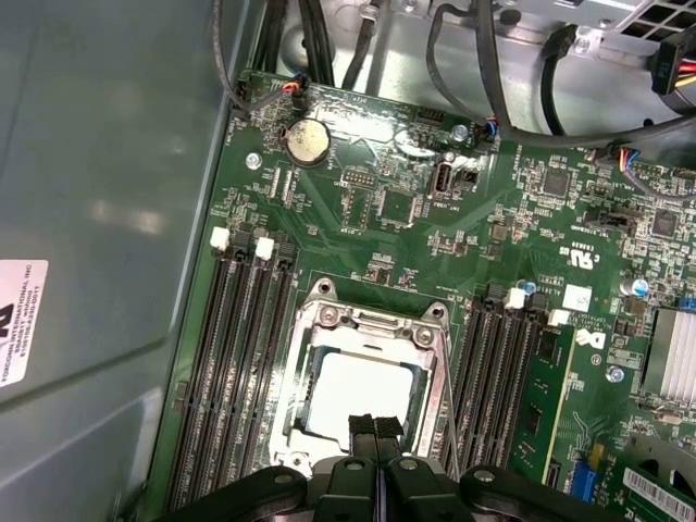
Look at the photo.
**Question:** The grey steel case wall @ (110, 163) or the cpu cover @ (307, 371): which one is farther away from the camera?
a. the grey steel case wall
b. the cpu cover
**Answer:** b

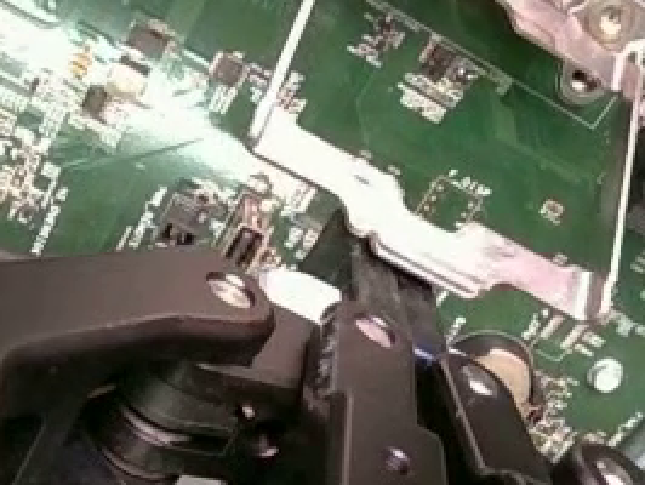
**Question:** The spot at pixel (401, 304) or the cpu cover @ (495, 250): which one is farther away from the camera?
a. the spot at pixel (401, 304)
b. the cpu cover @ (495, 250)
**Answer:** b

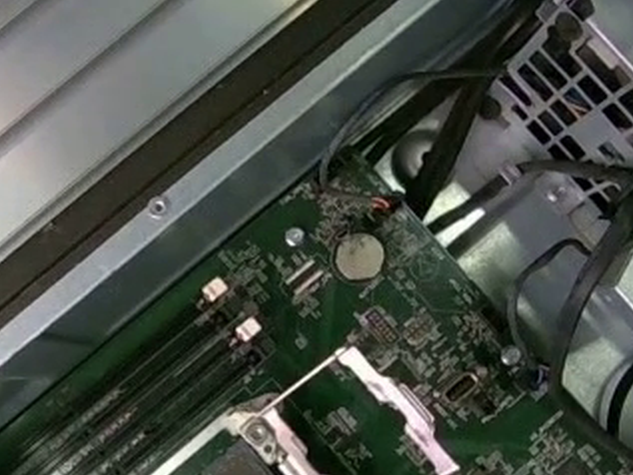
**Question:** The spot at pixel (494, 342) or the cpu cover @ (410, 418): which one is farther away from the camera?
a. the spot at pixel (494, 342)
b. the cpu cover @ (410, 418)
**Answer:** a

